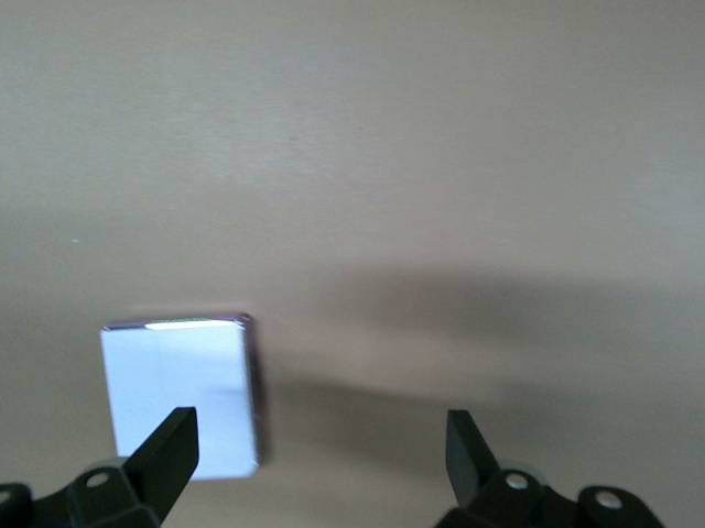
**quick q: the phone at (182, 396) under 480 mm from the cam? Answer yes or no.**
Yes

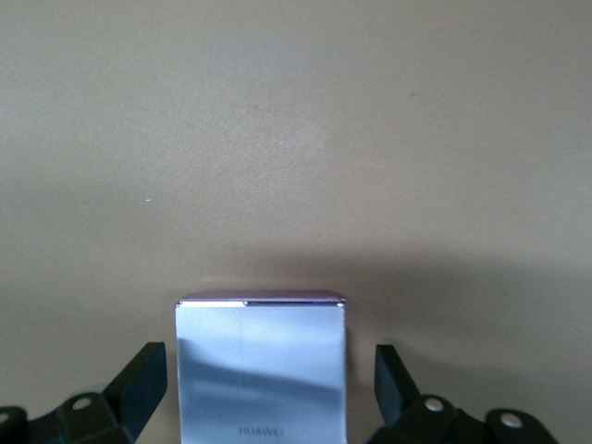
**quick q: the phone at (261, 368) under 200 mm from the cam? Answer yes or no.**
Yes

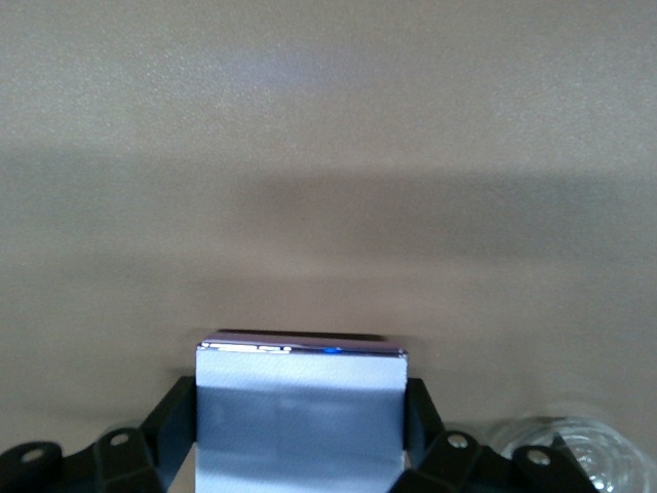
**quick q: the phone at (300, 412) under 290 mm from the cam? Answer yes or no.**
Yes

